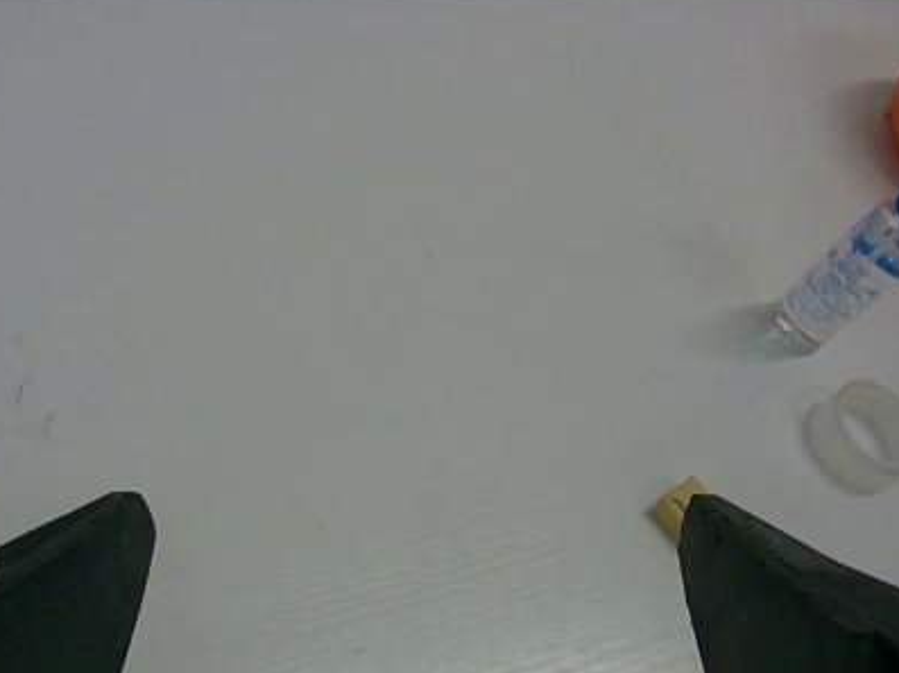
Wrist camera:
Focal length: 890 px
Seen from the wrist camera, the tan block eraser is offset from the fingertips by 3.7 in right.
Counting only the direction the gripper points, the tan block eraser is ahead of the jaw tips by 4.6 in.
